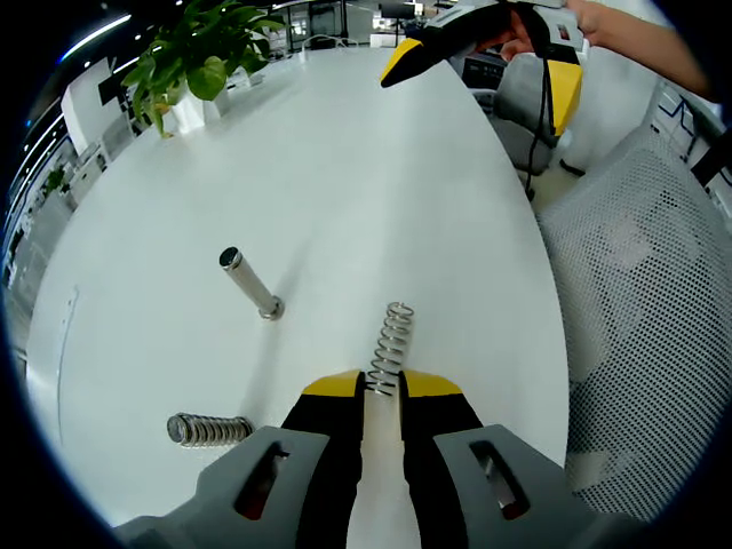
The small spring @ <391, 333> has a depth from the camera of 13.5 cm.
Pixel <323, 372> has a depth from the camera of 12.3 cm.
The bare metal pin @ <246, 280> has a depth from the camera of 10.6 cm.
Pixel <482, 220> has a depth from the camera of 18.7 cm.
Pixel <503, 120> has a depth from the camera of 109.1 cm.
